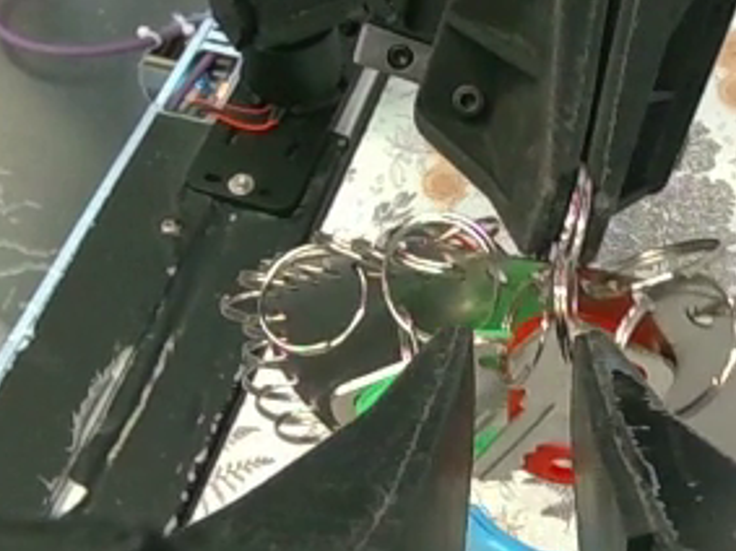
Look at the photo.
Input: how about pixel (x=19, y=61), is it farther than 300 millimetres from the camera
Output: yep
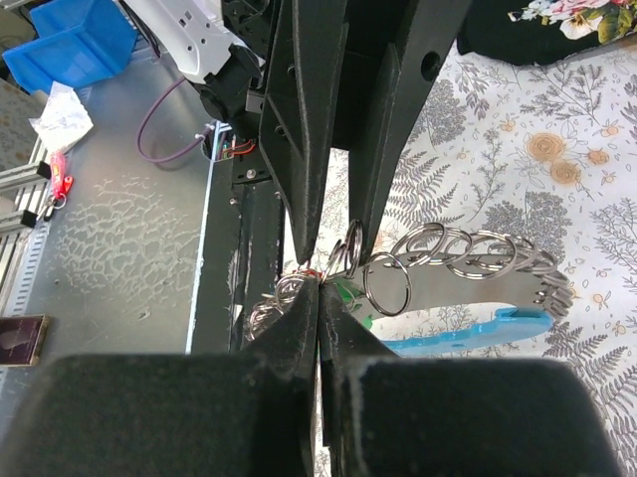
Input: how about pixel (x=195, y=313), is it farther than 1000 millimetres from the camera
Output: nope
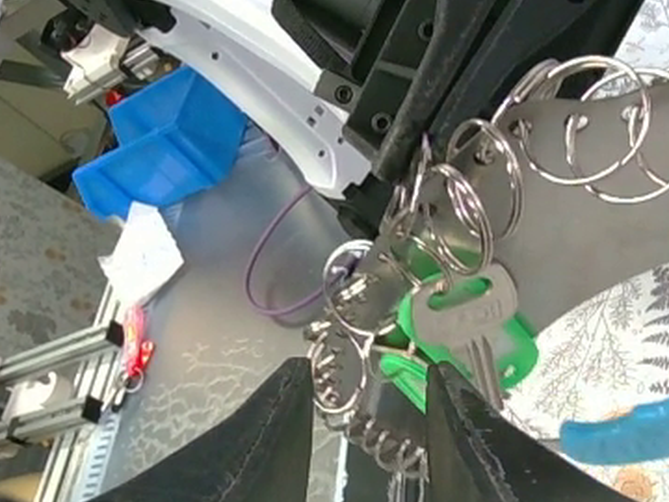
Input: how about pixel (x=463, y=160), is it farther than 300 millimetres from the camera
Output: nope
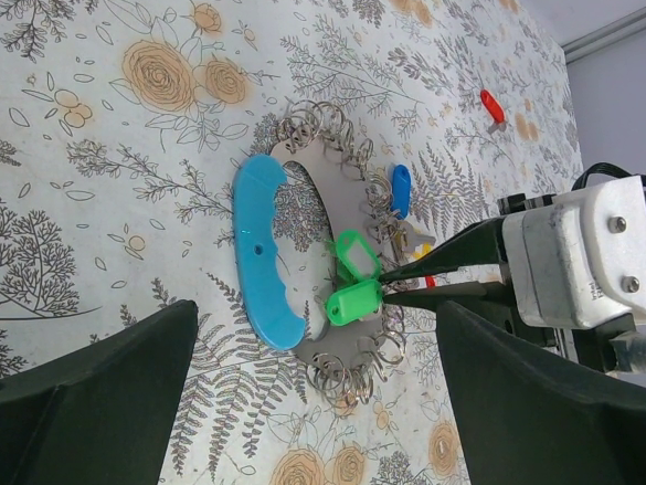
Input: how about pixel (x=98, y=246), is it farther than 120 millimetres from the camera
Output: yep
